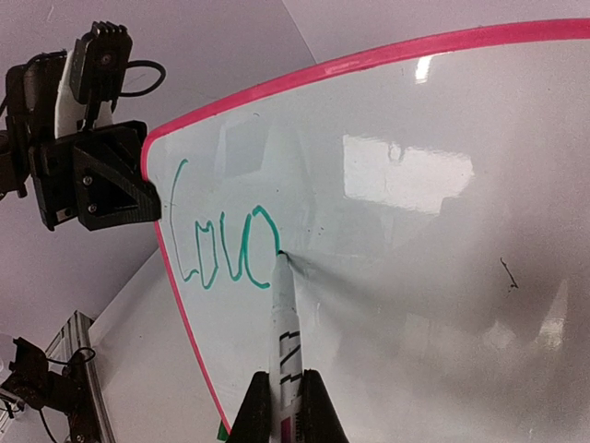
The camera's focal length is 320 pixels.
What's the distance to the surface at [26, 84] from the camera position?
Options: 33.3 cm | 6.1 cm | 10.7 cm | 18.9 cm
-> 18.9 cm
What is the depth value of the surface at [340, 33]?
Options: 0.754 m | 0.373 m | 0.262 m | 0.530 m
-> 0.530 m
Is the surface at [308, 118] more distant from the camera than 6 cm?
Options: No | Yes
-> Yes
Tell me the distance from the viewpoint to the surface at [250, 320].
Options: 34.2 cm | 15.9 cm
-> 15.9 cm
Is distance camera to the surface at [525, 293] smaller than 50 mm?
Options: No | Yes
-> No
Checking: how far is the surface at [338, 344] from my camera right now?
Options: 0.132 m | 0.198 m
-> 0.132 m
